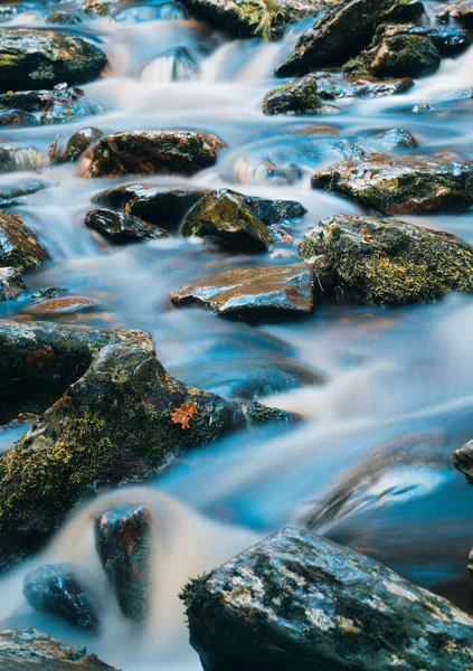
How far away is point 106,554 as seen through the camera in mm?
2887

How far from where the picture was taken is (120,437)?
11.1ft

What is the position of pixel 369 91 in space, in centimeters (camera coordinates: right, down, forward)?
(277, -509, 1222)

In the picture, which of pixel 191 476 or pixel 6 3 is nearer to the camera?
pixel 191 476

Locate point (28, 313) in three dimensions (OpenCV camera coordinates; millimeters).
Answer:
(-2058, -216, 5801)

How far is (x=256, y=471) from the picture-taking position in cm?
370

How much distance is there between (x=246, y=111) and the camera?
40.5ft

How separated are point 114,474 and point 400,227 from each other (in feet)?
13.1

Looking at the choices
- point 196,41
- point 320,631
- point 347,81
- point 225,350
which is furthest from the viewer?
point 196,41

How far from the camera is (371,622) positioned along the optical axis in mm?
2156

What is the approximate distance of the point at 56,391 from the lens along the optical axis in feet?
14.1

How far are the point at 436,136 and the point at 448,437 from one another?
7.53m

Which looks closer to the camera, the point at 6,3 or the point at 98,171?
the point at 98,171

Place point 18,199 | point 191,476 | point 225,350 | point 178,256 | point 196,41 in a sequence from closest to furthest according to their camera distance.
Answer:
point 191,476 < point 225,350 < point 178,256 < point 18,199 < point 196,41

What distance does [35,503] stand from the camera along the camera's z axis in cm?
318

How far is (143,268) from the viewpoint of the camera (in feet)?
23.4

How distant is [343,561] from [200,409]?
5.04 feet

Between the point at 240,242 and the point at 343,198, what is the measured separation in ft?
6.65

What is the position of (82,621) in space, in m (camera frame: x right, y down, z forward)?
(-0.73, 1.35, 2.77)

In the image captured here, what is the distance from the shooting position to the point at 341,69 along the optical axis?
13586 mm

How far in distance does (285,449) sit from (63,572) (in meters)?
1.57

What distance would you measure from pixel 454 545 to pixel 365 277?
318 centimetres

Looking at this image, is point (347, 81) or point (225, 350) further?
point (347, 81)
